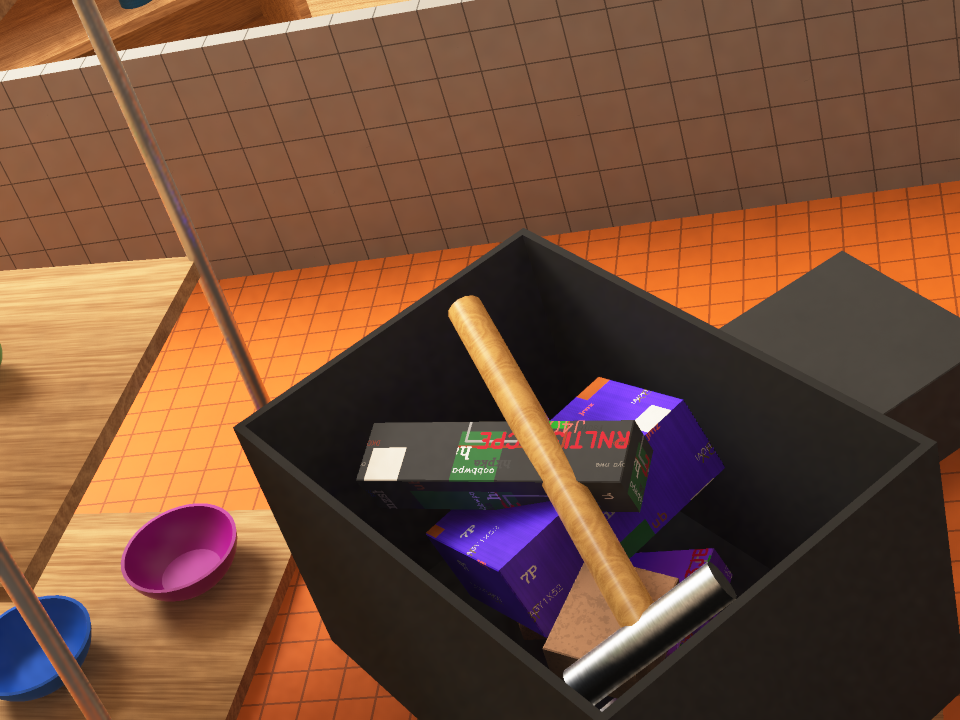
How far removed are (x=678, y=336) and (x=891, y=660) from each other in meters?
0.25

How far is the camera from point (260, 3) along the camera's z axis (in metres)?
2.73

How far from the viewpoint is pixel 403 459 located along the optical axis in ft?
3.71

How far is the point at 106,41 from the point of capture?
3.635 ft

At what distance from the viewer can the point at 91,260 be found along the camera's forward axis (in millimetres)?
1702

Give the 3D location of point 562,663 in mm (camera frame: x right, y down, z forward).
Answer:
(50, 185, 1038)

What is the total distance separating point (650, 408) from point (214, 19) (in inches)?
70.17

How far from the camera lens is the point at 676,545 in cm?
126.1

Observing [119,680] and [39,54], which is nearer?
[119,680]

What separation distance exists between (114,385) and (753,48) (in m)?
0.64

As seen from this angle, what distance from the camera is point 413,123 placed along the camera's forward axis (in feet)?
5.08

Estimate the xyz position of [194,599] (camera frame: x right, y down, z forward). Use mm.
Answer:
(-223, 187, 1332)

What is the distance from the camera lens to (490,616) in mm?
1254

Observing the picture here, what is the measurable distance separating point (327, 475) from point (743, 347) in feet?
1.04

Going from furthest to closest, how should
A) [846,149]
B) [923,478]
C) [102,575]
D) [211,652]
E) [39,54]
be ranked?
1. [39,54]
2. [846,149]
3. [102,575]
4. [211,652]
5. [923,478]

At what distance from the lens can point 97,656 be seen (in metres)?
1.31

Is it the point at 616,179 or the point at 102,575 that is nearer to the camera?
the point at 102,575
